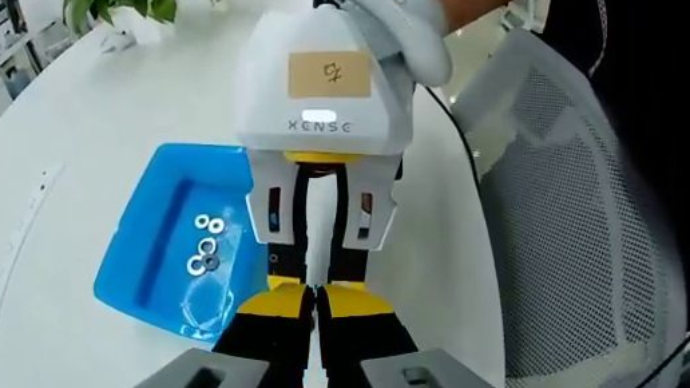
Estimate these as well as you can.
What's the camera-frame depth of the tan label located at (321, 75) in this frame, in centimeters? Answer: 8.4 cm, roughly.
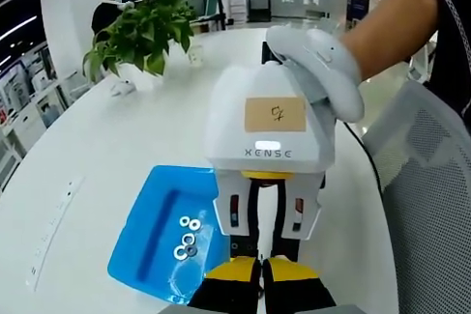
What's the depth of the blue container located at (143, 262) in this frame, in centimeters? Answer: 21.1 cm, roughly.
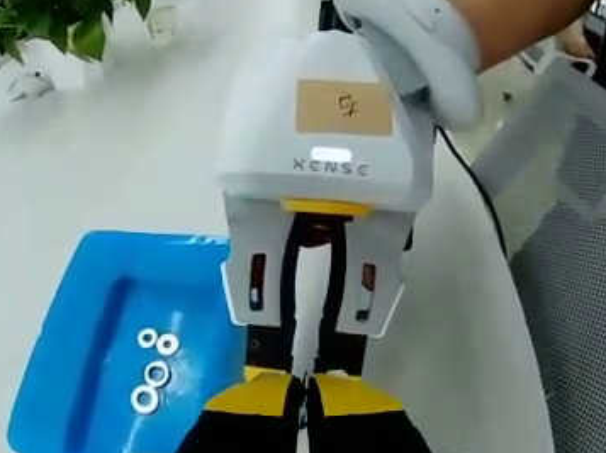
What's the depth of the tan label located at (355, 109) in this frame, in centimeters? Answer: 9.0 cm, roughly.
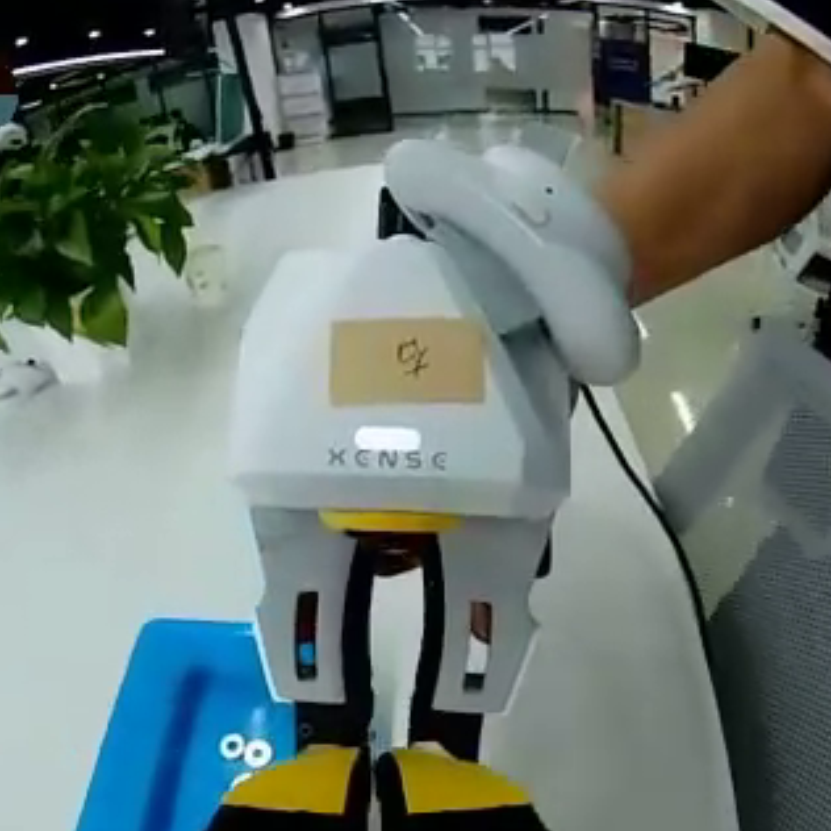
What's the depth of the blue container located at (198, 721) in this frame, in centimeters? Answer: 30.7 cm, roughly.
